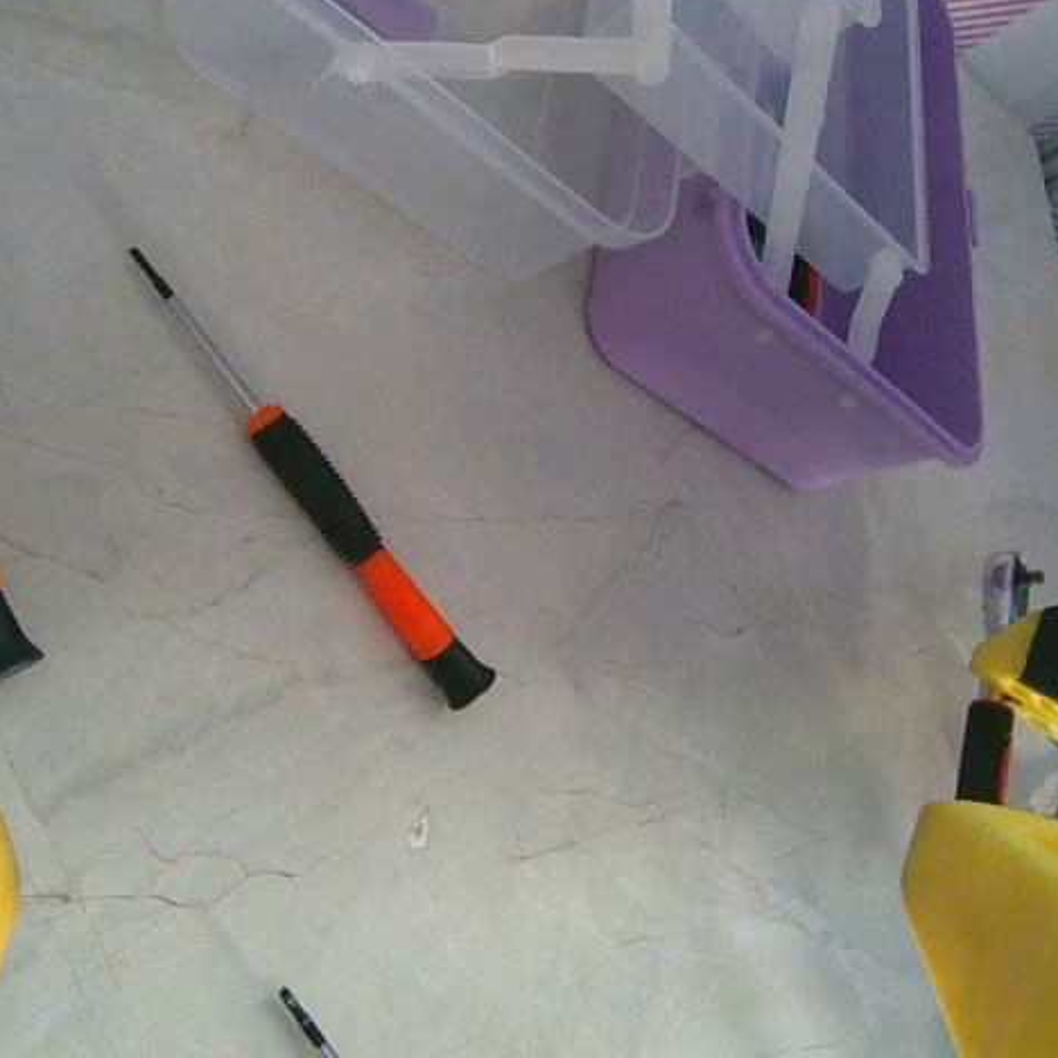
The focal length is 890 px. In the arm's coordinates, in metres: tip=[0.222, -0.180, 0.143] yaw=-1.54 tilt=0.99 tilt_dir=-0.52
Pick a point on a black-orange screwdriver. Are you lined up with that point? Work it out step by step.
Black-orange screwdriver: pixel (288, 448)
Spot straight below the gripper: (86, 843)
Gap right in the image ≈ 0.035 m
Gap up in the image ≈ 0.094 m
Image right, in the arm's axes = (cos(yaw), sin(yaw)) = (cos(-1.54), sin(-1.54)) = (0.031, -1.000)
Image up, in the arm's axes = (-sin(yaw), cos(yaw)) = (1.000, 0.031)
Move = gap right × image right + gap up × image up = 0.035 × (0.031, -1.000) + 0.094 × (1.000, 0.031) = (0.095, -0.032) m
New position = tip + move = (0.222, -0.180) + (0.095, -0.032) = (0.317, -0.212) m
Length of the move = √(0.095² + (-0.032)²) = 0.100 m
Lined up (within 0.02 m)? 0.100 ≥ 0.02, so no
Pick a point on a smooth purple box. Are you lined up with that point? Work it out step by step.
Smooth purple box: pixel (683, 313)
Spot straight below the gripper: (86, 843)
Gap right in the image ≈ 0.150 m
Gap up in the image ≈ 0.157 m
Image right, in the arm's axes = (cos(yaw), sin(yaw)) = (cos(-1.54), sin(-1.54)) = (0.031, -1.000)
Image up, in the arm's axes = (-sin(yaw), cos(yaw)) = (1.000, 0.031)
Move = gap right × image right + gap up × image up = 0.150 × (0.031, -1.000) + 0.157 × (1.000, 0.031) = (0.162, -0.145) m
New position = tip + move = (0.222, -0.180) + (0.162, -0.145) = (0.384, -0.325) m
Length of the move = √(0.162² + (-0.145)²) = 0.217 m
Lined up (within 0.02 m)? 0.217 ≥ 0.02, so no
